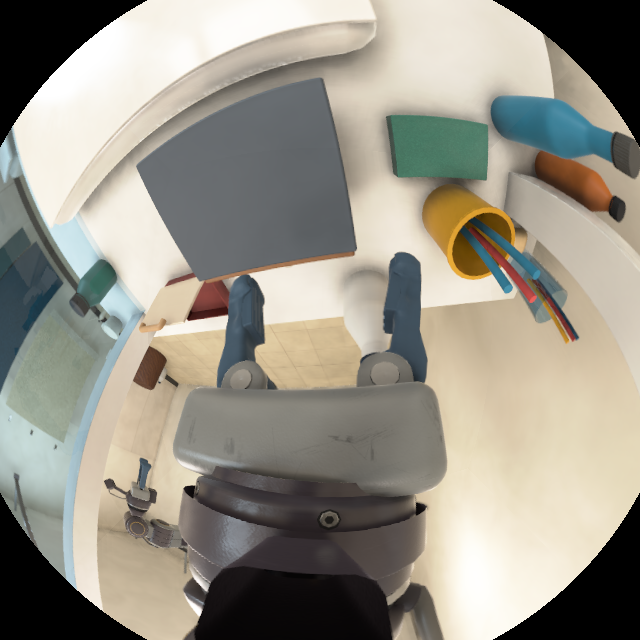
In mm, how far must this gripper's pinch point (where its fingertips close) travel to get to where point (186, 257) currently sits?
122

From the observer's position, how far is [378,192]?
25.0cm

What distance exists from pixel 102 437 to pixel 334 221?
1.995 ft

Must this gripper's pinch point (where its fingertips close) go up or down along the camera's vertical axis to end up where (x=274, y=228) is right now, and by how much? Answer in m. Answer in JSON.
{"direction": "up", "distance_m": 0.038}

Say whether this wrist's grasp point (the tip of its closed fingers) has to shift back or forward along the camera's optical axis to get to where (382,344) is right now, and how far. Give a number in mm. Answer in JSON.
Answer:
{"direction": "forward", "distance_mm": 155}

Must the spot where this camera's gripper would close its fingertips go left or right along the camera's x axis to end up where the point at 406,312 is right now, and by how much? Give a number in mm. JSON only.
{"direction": "right", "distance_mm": 32}

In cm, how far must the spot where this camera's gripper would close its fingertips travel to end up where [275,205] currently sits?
5.8

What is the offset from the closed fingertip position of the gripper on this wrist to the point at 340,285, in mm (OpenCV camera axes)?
(34, -36, 257)

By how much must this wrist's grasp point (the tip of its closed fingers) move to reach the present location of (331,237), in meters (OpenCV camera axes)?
(0.007, -0.032, 0.021)

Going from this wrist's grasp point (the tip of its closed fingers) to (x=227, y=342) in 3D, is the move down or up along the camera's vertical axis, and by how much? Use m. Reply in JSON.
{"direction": "down", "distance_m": 0.034}

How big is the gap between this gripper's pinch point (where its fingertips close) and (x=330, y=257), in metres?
0.05

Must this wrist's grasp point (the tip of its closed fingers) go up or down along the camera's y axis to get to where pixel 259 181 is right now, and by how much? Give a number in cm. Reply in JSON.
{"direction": "up", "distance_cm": 6.1}

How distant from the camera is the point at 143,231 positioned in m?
0.29

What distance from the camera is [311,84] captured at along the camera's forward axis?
0.07 metres

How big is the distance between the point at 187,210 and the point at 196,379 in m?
3.45

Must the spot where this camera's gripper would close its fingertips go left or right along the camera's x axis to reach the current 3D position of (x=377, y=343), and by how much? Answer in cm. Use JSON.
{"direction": "right", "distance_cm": 7.3}

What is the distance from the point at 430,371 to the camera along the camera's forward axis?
130.7cm

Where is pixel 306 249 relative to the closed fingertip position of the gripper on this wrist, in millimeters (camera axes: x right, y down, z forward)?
(-11, -26, 29)

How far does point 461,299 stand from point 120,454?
3.77 meters

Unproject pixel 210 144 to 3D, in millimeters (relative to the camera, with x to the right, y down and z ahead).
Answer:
(-66, -106, 91)
